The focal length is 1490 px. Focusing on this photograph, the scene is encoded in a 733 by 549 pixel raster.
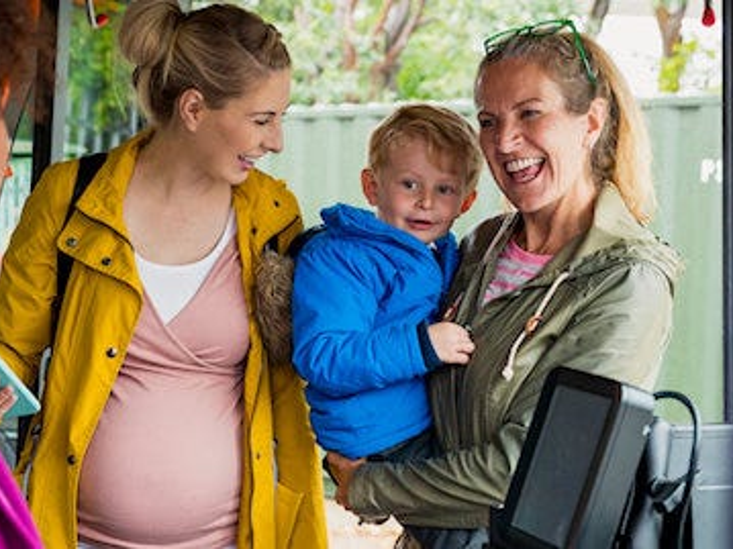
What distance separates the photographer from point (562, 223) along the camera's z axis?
235 centimetres

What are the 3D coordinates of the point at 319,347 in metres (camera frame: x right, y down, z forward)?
(-0.07, 0.12, 2.37)

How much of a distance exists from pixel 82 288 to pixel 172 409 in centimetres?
25

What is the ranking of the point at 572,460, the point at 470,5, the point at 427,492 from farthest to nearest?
the point at 470,5, the point at 427,492, the point at 572,460

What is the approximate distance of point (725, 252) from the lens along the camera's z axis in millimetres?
3610

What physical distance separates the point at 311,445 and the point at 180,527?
0.30m

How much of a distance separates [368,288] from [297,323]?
13 cm

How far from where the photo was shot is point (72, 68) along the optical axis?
4.02 m

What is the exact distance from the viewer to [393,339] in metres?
2.34

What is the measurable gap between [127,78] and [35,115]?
0.68m

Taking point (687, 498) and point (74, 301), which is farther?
point (74, 301)

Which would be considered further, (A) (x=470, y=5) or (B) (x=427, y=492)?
(A) (x=470, y=5)

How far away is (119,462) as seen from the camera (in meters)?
2.47

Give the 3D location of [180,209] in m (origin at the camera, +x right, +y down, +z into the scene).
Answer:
(-0.32, -0.11, 2.54)

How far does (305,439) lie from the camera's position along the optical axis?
104 inches

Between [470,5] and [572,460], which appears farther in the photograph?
[470,5]

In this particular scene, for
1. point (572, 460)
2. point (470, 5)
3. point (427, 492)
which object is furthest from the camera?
point (470, 5)

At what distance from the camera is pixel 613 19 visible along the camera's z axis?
910 centimetres

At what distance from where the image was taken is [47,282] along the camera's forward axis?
8.29 feet

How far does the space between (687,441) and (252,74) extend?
102cm

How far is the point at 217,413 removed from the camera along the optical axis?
251cm

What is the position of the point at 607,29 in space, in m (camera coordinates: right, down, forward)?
(1.44, -1.46, 9.05)

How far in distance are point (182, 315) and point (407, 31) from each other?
796 centimetres
